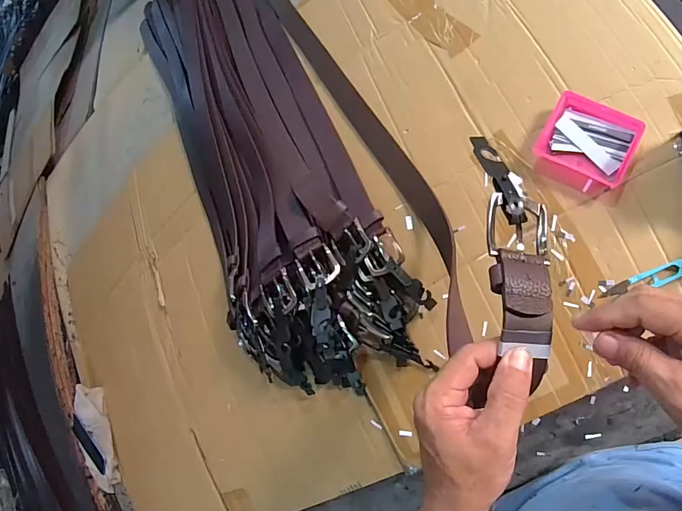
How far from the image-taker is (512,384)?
242 mm

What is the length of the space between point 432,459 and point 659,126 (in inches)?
17.46

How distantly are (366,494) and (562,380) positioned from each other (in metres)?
0.333

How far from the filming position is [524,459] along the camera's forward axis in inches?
18.34

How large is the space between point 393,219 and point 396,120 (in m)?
0.137

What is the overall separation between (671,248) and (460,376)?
0.323m

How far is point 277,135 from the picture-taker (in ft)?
2.189

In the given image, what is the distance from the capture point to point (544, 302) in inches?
10.27

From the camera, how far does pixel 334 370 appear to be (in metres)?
0.598

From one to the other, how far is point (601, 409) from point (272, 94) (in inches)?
26.15

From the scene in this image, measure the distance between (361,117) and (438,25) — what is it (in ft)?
0.562

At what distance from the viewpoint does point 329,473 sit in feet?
1.978

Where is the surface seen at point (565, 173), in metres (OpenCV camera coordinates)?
(0.248, -0.101, 0.460)

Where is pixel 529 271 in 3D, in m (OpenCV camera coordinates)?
(0.121, 0.009, 0.271)

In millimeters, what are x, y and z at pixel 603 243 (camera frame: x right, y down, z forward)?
(285, -20, 432)

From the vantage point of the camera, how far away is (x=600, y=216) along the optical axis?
17.18 inches

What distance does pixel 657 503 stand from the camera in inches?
9.75

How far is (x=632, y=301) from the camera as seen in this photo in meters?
0.210
